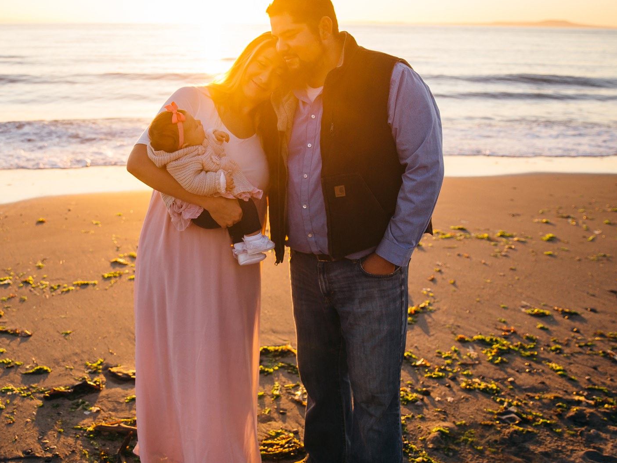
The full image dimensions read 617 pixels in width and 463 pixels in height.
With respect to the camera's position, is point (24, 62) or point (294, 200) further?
point (24, 62)

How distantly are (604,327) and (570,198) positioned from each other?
4205mm

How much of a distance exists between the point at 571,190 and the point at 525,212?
1.84m

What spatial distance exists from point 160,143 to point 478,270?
169 inches

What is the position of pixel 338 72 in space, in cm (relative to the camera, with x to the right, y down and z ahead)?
(13, -69, 219)

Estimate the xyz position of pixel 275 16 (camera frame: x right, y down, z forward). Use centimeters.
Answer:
(-15, -94, 218)

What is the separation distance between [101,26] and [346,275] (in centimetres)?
8673

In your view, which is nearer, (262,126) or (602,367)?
(262,126)

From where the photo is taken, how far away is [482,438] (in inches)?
128

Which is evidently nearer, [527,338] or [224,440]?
[224,440]

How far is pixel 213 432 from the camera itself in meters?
2.48

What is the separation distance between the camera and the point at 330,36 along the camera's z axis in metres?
2.23

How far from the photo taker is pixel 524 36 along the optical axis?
221 feet

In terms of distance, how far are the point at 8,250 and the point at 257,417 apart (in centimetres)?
385

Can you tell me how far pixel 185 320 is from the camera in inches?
95.1

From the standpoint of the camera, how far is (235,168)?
234 cm

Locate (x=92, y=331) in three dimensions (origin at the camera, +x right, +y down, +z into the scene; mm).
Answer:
(-1852, 857, 4127)

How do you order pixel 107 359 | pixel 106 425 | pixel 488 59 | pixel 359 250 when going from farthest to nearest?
1. pixel 488 59
2. pixel 107 359
3. pixel 106 425
4. pixel 359 250

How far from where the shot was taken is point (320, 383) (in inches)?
107

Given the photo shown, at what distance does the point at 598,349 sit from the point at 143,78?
23.3 metres

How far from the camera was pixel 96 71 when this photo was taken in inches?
959

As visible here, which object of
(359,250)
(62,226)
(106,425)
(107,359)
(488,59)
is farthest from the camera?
(488,59)

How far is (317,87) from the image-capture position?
7.58ft
